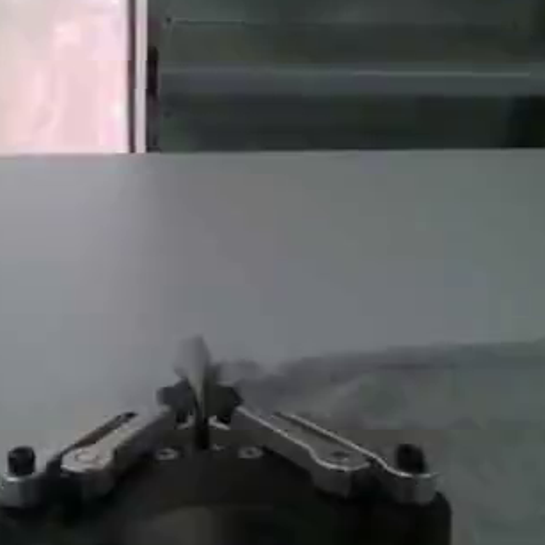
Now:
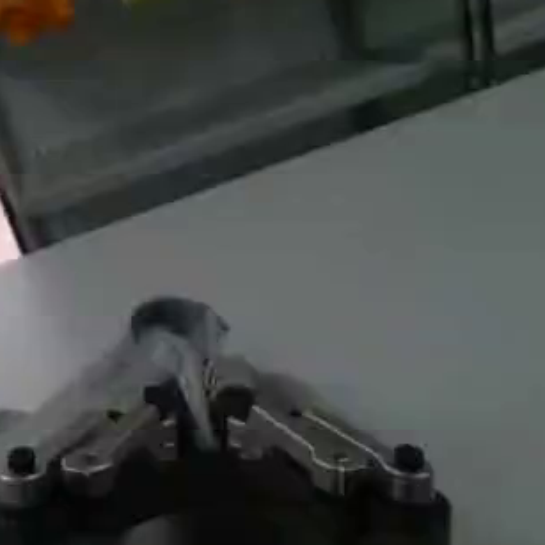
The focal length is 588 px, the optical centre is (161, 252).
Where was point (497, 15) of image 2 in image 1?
out of view
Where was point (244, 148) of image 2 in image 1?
[391, 100]
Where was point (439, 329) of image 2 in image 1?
out of view
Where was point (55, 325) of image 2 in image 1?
[357, 291]
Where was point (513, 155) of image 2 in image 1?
out of view
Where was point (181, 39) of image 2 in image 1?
out of view
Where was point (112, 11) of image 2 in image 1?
out of view
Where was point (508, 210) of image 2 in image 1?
out of view
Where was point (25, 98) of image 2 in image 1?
out of view
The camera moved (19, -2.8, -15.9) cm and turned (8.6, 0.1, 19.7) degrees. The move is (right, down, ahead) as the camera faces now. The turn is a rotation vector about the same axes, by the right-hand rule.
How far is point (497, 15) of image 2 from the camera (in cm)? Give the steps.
Match in image 1: out of view, so can't triangulate
Depth by eye ≈ 149.4 cm
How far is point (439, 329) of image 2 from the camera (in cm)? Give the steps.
Match in image 1: out of view, so can't triangulate
Depth by eye ≈ 31.2 cm
